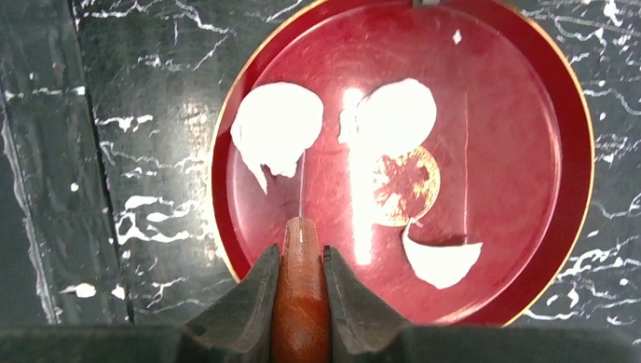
The camera sees the wooden-handled blade at (301, 314) at a depth of 10 centimeters.
Between the surface at (336, 171) and the surface at (302, 235), the lens is nearest to the surface at (302, 235).
The dough at (276, 123) sits 32 centimeters from the camera.
From the lens, the surface at (7, 97) is about 31 centimeters away.
The z-distance from the camera to the surface at (586, 144) is 33 centimeters.
The camera is separated from the surface at (513, 37) by 32 centimeters.
